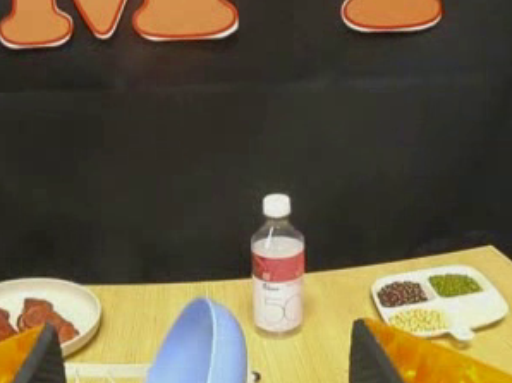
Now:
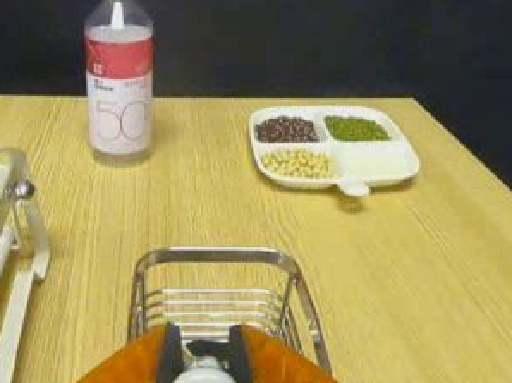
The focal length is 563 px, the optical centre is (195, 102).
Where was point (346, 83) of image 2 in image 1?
[433, 240]
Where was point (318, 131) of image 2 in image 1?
[426, 291]
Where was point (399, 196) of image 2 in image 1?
[494, 331]
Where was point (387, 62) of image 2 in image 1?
[464, 218]
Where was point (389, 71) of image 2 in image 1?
[466, 225]
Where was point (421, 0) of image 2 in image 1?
[491, 165]
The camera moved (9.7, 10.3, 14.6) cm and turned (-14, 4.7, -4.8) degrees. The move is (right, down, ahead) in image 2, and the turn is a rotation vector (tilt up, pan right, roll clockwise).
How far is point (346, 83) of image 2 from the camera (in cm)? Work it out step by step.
Same point in image 1: (433, 240)
Lens distortion: too large to triangulate
Depth by eye ≈ 73.5 cm
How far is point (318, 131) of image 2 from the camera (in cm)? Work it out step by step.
Same point in image 1: (426, 291)
Lens distortion: too large to triangulate
Depth by eye ≈ 51.5 cm
